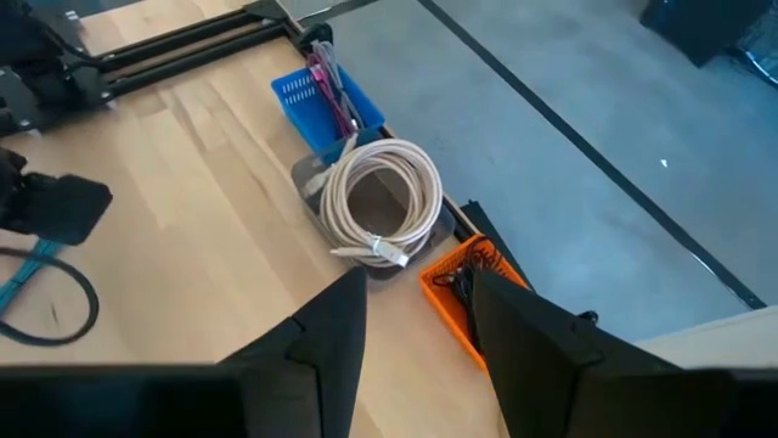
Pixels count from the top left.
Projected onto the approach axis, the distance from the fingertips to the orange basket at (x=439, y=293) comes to 36.5 centimeters.
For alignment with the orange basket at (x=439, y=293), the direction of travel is right.
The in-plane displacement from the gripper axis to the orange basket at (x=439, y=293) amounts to 5.9 centimeters to the right and 22.8 centimeters down.
